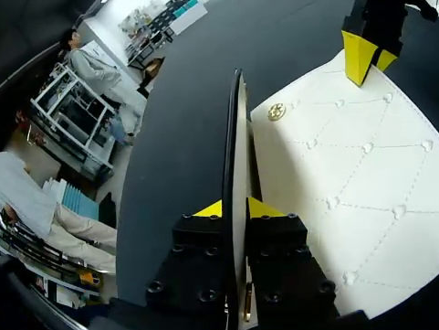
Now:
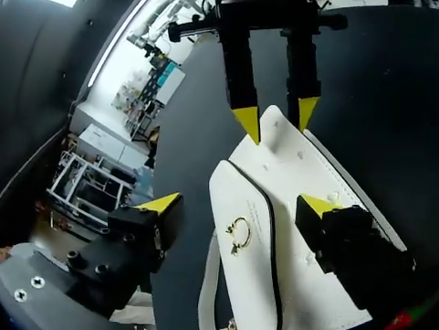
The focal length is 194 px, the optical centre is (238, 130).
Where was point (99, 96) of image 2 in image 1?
[108, 14]
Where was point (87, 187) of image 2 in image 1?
[71, 104]
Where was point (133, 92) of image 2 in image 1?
[144, 19]
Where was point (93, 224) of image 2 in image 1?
[68, 143]
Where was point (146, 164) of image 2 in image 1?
[137, 90]
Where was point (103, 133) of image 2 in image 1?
[102, 52]
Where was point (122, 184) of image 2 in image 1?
[107, 107]
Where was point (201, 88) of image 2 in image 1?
[227, 24]
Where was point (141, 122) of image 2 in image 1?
[142, 50]
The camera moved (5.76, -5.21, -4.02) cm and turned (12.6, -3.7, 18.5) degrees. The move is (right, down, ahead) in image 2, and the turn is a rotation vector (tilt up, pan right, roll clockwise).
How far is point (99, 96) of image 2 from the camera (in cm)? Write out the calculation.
Match in image 1: (108, 14)
Lens distortion: too large to triangulate
Depth by eye ≈ 467.6 cm
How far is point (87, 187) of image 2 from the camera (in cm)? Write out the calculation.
Match in image 1: (71, 104)
Lens distortion: too large to triangulate
Depth by eye ≈ 316.0 cm
